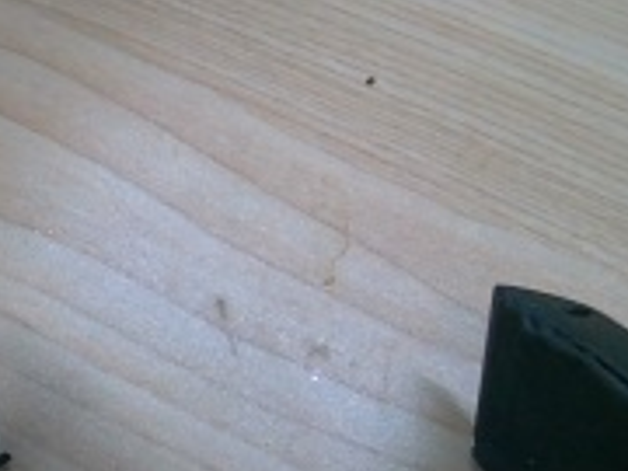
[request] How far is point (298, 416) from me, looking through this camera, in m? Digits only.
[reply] 0.11
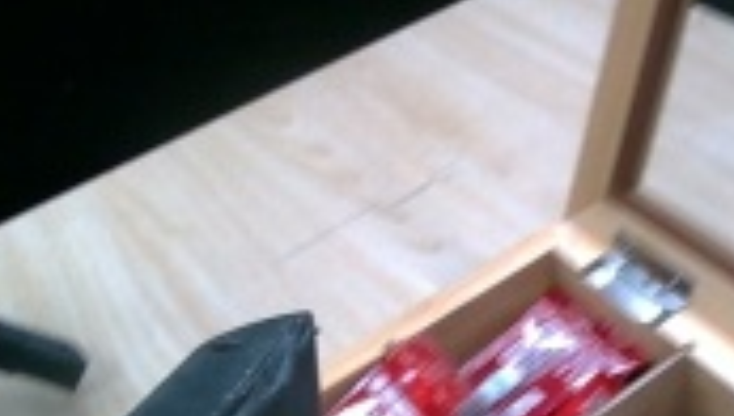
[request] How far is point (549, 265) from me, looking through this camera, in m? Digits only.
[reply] 0.32
